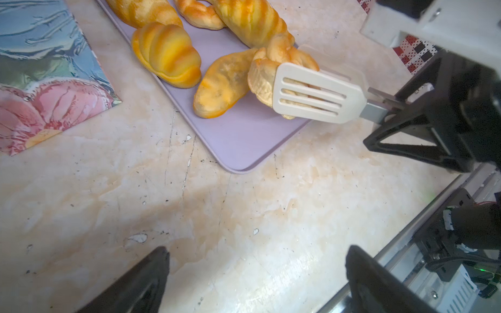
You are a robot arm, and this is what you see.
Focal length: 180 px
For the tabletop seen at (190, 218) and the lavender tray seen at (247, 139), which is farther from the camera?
The lavender tray sits farther back.
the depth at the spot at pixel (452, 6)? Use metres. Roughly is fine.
Somewhere near 0.10 metres.
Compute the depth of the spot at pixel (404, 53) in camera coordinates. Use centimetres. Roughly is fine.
Approximately 53 centimetres.
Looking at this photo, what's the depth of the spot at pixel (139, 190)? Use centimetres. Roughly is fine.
Somewhere near 21 centimetres.
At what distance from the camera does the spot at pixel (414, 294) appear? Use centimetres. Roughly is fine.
Depth: 6 centimetres.
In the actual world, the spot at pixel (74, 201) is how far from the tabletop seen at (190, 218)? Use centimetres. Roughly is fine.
Roughly 11 centimetres in a straight line.
